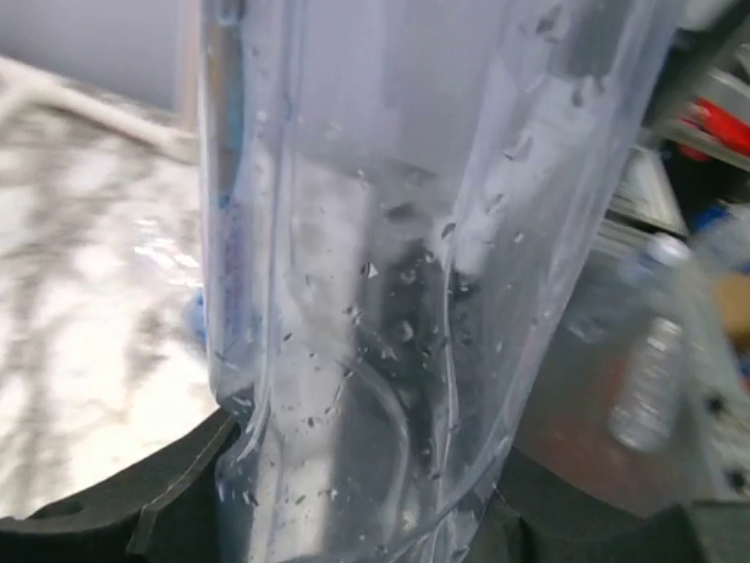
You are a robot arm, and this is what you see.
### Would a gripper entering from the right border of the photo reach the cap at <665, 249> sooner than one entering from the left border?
yes

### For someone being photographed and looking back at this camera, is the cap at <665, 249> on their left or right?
left

